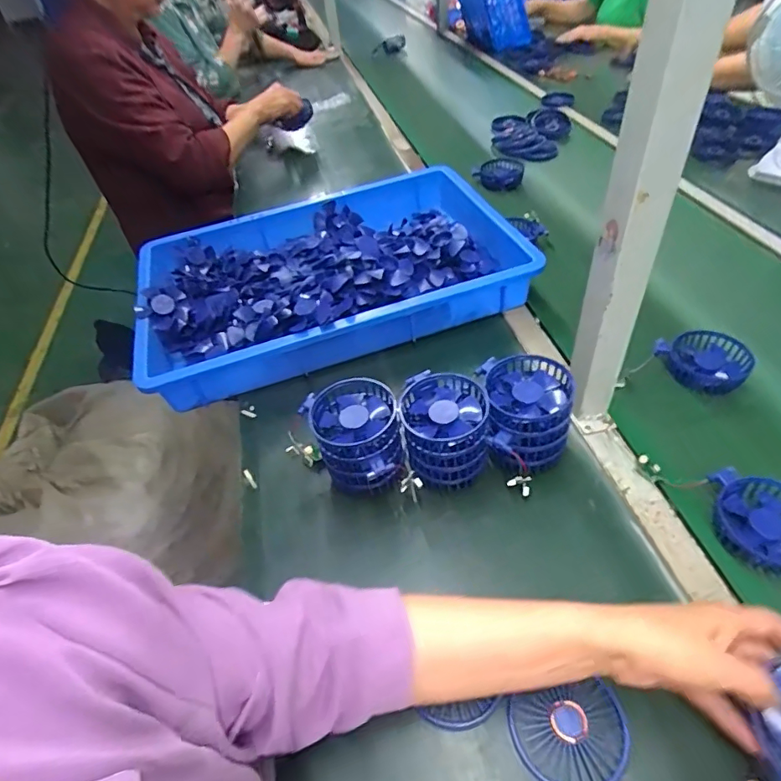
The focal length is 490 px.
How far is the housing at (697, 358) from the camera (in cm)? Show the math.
Edges: (654, 345), (751, 373)
Real size ≈ 12.8 cm
Size in pixels = √((751 - 654)² + (373 - 345)²) = 101 px
Distance = focal length × real size / size in pixels = 490 × 12.8 / 101 = 62.1 cm
